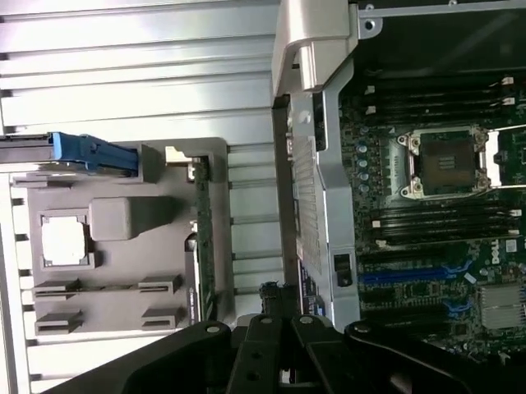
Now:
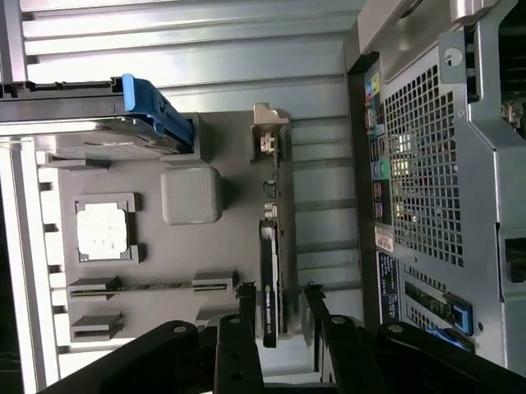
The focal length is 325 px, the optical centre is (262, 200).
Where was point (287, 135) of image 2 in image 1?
[219, 160]
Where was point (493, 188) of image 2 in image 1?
[324, 217]
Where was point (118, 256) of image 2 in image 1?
[78, 262]
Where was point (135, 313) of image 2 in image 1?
[92, 310]
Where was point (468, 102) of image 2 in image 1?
[317, 150]
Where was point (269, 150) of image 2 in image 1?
[191, 178]
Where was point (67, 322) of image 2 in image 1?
[35, 319]
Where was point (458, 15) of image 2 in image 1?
[305, 87]
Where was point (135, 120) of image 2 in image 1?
[68, 163]
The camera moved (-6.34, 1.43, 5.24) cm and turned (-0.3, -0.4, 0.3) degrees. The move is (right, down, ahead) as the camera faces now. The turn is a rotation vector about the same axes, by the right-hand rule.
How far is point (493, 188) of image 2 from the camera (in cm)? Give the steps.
Same point in image 1: (324, 217)
Lens distortion: small
With the camera's turn undone = (324, 217) rotated by (0.3, 0.4, -0.3) degrees = (326, 215)
Parallax in x = 326 - 493 = -167 px
Pixels from centre = 326 - 262 = 64 px
Depth = (focal length × move right - pixels from centre × move ahead) / parallax = (325 × (-6.34) - 64 × 5.24) / (-167) = (-2060.5 - 335.36) / (-167) = -2395.86 / (-167) = 14.3 cm
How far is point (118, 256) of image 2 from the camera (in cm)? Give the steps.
Same point in image 1: (78, 262)
Lens distortion: small
With the camera's turn undone = (78, 262) rotated by (0.3, 0.4, -0.3) degrees = (81, 261)
Parallax in x = 81 - 118 = -37 px
Pixels from centre = 81 - 262 = -181 px
Depth = (focal length × move right - pixels from centre × move ahead) / parallax = (325 × (-6.34) - (-181) × 5.24) / (-37) = (-2060.5 - (-948.44)) / (-37) = -1112.06 / (-37) = 30.1 cm
